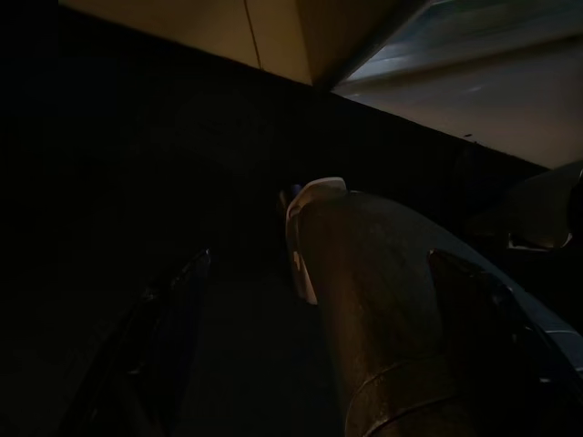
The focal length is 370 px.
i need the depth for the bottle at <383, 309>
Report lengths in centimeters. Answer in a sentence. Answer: Looking through the camera, the bottle at <383, 309> is about 12.7 cm away.
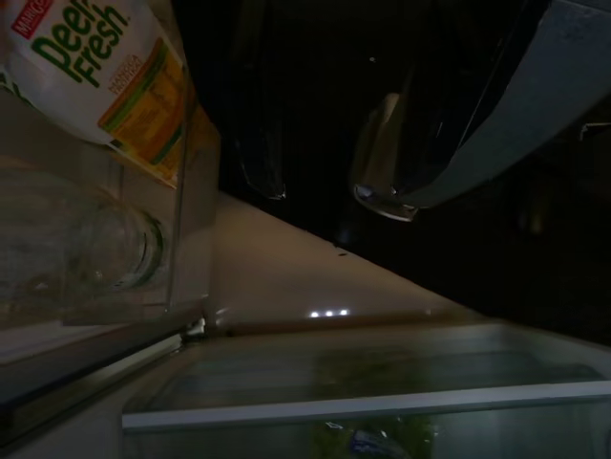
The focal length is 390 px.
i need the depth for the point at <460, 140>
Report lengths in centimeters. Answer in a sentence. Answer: Looking through the camera, the point at <460, 140> is about 7.9 cm away.
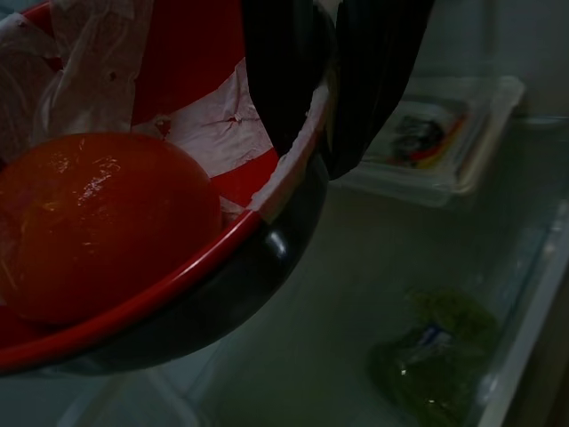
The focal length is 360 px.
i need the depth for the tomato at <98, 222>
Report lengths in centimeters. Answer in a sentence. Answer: Looking through the camera, the tomato at <98, 222> is about 8.8 cm away.
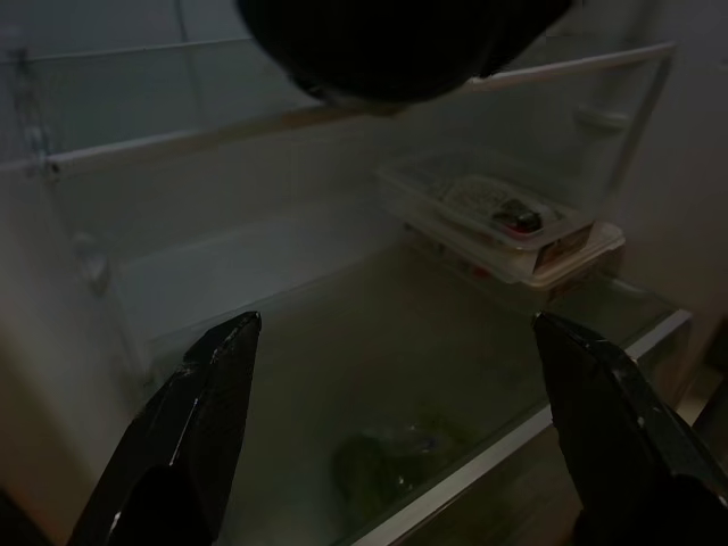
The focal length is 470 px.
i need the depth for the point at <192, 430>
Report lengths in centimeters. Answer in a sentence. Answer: Looking through the camera, the point at <192, 430> is about 7.0 cm away.
